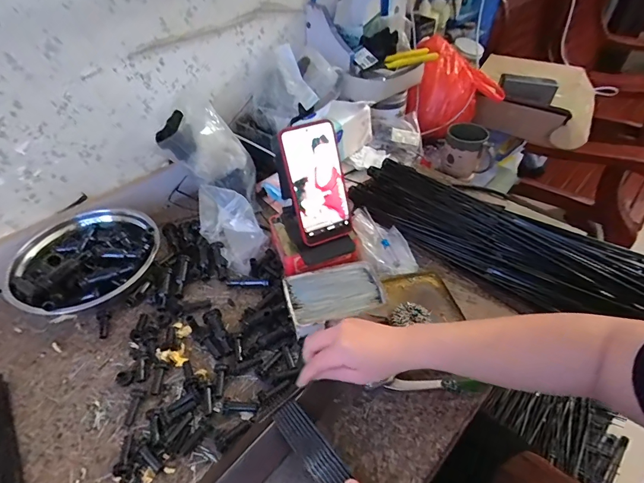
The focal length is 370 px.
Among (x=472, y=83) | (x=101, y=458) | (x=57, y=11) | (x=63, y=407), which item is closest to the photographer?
(x=101, y=458)

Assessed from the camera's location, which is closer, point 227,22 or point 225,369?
point 225,369

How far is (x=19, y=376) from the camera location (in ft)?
1.497

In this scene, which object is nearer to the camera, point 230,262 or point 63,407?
point 63,407

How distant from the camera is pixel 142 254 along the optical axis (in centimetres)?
51.7

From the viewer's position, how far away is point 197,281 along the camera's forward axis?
0.559 meters

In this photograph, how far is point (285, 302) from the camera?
0.507m

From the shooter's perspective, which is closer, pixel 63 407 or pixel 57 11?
pixel 63 407

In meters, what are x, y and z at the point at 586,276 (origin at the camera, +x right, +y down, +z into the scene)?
(0.357, 0.048, 0.497)

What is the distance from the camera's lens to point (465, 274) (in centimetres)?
55.7

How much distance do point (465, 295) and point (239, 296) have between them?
13.06 inches

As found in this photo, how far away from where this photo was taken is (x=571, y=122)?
2.943ft

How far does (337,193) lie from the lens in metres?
0.523

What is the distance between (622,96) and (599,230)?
58.5 centimetres

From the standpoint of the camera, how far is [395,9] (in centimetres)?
84.8

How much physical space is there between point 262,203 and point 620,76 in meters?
1.714

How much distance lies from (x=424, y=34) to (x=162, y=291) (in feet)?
2.841

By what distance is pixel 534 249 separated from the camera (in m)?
0.529

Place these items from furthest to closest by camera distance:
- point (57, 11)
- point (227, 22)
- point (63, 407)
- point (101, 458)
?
1. point (227, 22)
2. point (57, 11)
3. point (63, 407)
4. point (101, 458)

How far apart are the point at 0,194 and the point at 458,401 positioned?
702mm

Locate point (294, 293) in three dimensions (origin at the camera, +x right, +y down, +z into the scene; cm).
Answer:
(-3.8, 7.2, 50.7)

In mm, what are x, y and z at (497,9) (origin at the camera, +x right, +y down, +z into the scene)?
(534, -707, 1123)

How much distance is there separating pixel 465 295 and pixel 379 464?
0.875 ft
